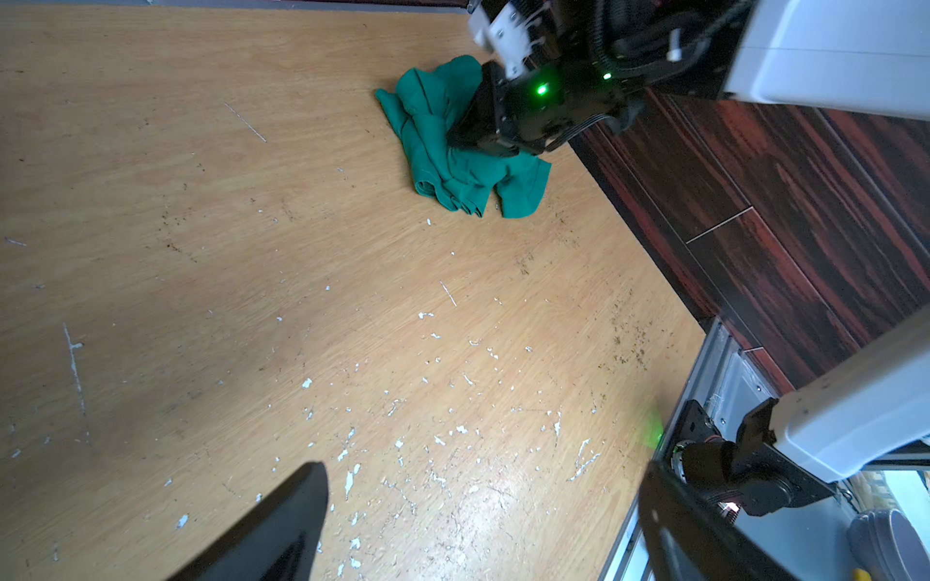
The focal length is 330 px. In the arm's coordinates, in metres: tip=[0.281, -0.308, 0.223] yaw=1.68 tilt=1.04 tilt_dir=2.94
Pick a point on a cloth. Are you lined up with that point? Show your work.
Cloth: pixel (457, 176)
Going straight down, the gripper lands at: (346, 480)
Error right in the image ≈ 0.075 m
Error up in the image ≈ 0.313 m
Image right, in the arm's axes = (cos(yaw), sin(yaw)) = (cos(1.68), sin(1.68)) = (-0.109, 0.994)
Image up, in the arm's axes = (-sin(yaw), cos(yaw)) = (-0.994, -0.109)
Move = error right * image right + error up * image up = 0.075 * (-0.109, 0.994) + 0.313 * (-0.994, -0.109) = (-0.319, 0.040) m
Target = tip + move = (0.281, -0.308) + (-0.319, 0.040) = (-0.038, -0.268) m
Distance to move = sqrt((-0.319)^2 + 0.040^2) = 0.321 m
Lined up (within 0.02 m)? 0.321 >= 0.02, so no
